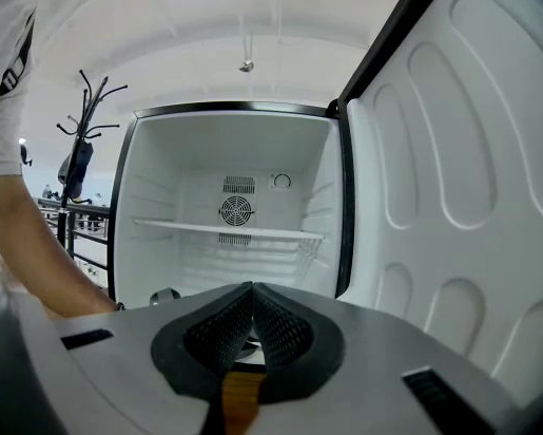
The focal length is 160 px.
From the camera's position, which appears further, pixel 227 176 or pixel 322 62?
pixel 322 62

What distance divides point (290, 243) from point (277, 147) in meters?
0.262

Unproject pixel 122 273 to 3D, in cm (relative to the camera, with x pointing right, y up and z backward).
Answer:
(-28.5, -11.9, -22.8)

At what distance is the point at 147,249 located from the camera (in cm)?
29.9

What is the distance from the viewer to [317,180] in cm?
32.1

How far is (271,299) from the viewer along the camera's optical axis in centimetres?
8.9

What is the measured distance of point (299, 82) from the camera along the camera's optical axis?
8.127 ft

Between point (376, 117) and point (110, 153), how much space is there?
604.6 cm

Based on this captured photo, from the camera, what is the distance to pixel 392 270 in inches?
4.95

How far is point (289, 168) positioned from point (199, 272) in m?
0.406

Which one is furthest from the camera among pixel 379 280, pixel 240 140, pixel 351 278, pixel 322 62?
pixel 322 62

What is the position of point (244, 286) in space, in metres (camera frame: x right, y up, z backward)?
(-0.018, -0.047, -0.103)

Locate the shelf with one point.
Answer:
(230, 230)

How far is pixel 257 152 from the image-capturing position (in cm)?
36.0

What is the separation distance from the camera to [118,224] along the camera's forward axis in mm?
219

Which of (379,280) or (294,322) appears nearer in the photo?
(294,322)

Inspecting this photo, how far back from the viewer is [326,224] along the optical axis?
0.916ft

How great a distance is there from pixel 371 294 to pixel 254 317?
11.4 centimetres
